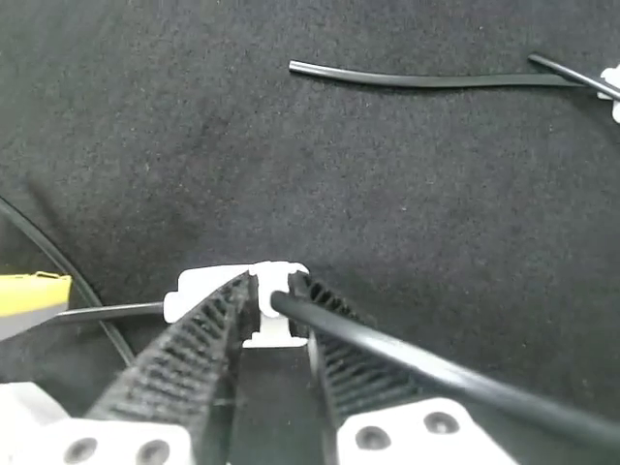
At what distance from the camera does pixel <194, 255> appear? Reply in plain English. The distance from the camera to pixel <194, 255> is 18.2 cm.
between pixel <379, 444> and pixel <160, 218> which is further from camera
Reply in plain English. For pixel <379, 444> versus pixel <160, 218>, the deeper object is pixel <160, 218>.
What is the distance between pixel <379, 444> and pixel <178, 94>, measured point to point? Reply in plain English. Between pixel <379, 444> and pixel <178, 94>, the distance is 16.9 cm.
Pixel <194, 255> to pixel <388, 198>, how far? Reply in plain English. The distance separating pixel <194, 255> and pixel <388, 198> is roughly 8.4 cm.
